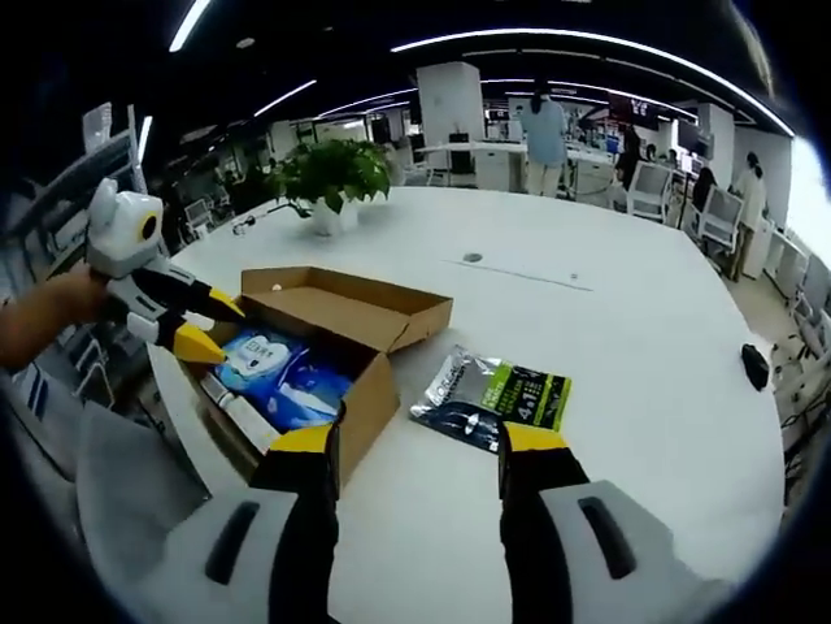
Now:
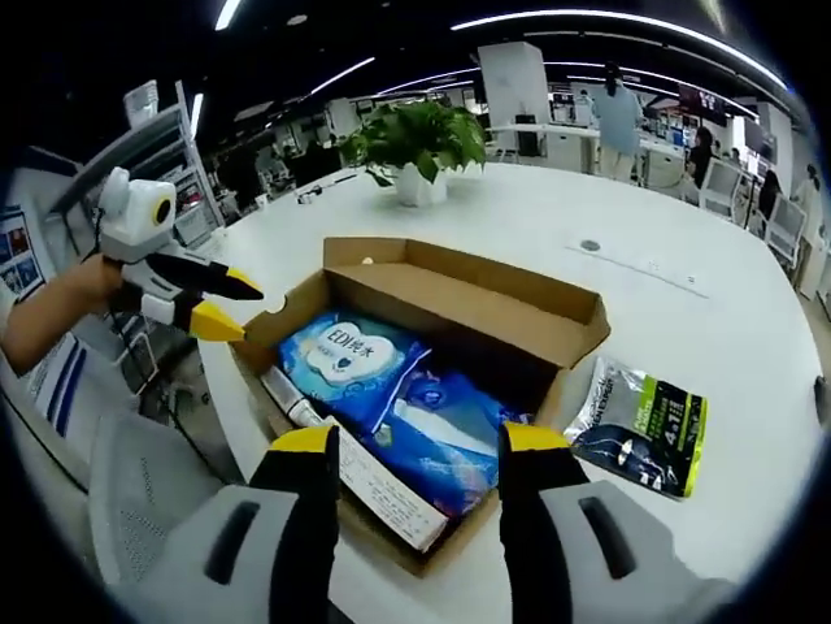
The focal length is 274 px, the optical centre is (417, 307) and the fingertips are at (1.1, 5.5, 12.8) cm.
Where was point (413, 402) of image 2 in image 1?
[298, 387]
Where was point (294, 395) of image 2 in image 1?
[222, 391]
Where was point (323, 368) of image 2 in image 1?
[241, 369]
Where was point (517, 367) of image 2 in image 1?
[363, 355]
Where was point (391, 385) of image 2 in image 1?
[281, 374]
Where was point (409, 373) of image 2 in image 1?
[293, 365]
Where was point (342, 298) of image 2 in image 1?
[257, 317]
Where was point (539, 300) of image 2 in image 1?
[387, 304]
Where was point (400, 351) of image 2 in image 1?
[290, 352]
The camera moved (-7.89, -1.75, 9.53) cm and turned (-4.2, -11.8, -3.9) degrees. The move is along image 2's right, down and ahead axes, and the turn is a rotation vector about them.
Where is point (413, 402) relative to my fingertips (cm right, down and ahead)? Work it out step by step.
In image 1: (298, 387)
Lens distortion: too large to triangulate
Estimated depth ≈ 21.3 cm
Right of the camera ≈ -0.3 cm
Down from the camera ≈ 7.7 cm
From the fingertips = (right, down, depth) − fingertips = (-0.3, 7.7, 21.3) − (1.1, 5.5, 12.8) = (-1.4, 2.2, 8.5) cm
Between the fingers? no
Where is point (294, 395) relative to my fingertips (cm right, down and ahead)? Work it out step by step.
In image 1: (222, 391)
Lens distortion: too large to triangulate
Estimated depth ≈ 25.3 cm
Right of the camera ≈ -12.7 cm
Down from the camera ≈ 9.2 cm
From the fingertips = (right, down, depth) − fingertips = (-12.7, 9.2, 25.3) − (1.1, 5.5, 12.8) = (-13.8, 3.7, 12.5) cm
Between the fingers? no
